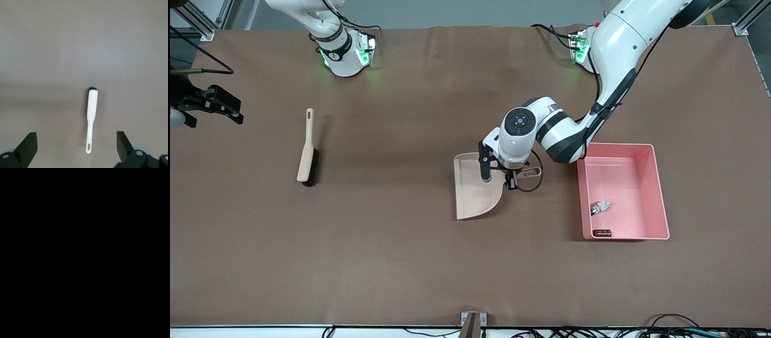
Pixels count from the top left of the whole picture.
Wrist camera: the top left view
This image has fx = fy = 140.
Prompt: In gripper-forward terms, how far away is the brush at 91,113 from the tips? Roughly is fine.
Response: 420 millimeters.

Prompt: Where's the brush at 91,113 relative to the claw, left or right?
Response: Pretty sure it's right.

